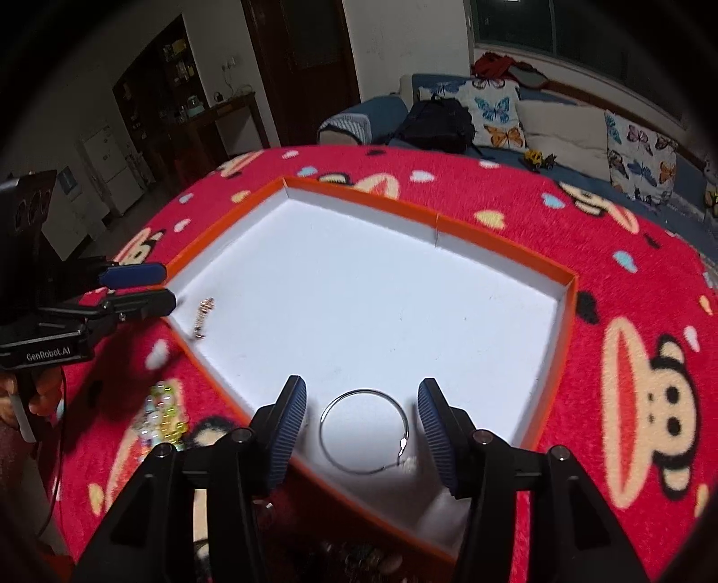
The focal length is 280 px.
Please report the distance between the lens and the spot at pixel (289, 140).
~209.6 cm
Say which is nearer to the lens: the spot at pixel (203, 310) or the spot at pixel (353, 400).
The spot at pixel (353, 400)
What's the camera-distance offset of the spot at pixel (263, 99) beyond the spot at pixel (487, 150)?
~67.5 cm
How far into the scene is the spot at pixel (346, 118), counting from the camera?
~104.7 cm
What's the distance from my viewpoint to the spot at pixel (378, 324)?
~18.1 cm
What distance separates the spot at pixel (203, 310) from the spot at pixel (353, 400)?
~15.2 cm
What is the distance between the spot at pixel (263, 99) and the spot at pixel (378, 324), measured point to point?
~258.8 cm
